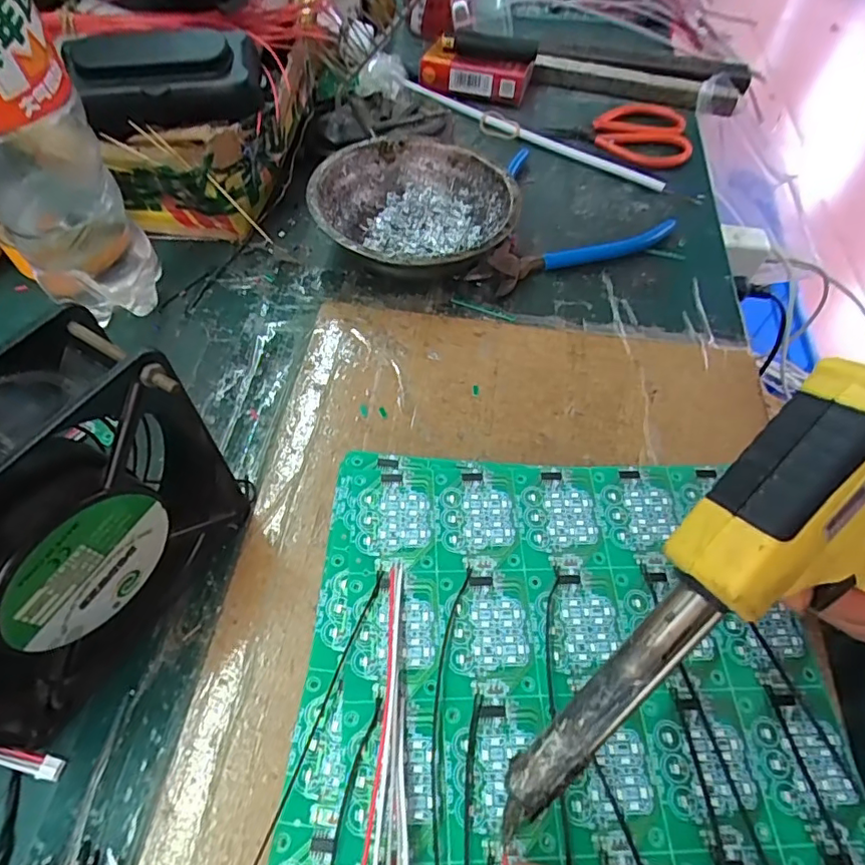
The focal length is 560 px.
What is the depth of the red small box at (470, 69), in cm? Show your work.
Edges: (421, 56), (531, 75)
Actual size ≈ 9.3 cm
Apparent size = √((531 - 421)² + (75 - 56)²) = 112 px
Depth = focal length × actual size / apparent size = 560 × 9.3 / 112 = 46.5 cm
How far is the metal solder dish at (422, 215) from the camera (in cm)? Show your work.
Edges: (307, 206), (519, 206)
Actual size ≈ 13.6 cm
Apparent size = 519 - 307 = 212 px
Depth = focal length × actual size / apparent size = 560 × 13.6 / 212 = 35.9 cm
